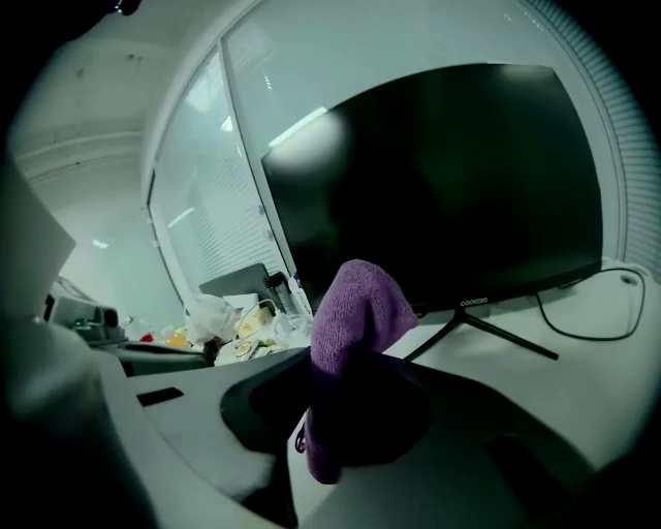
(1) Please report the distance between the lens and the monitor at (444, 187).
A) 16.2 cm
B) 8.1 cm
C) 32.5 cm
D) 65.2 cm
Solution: A)
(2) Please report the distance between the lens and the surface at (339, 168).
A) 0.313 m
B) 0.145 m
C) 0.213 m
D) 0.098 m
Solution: C)
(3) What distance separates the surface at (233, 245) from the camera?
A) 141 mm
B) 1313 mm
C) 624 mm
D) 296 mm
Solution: C)
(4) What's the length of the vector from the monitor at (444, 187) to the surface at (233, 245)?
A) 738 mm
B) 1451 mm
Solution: A)
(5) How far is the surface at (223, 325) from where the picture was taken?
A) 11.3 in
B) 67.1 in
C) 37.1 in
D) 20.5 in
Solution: D)
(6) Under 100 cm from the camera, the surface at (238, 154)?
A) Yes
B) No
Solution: A)
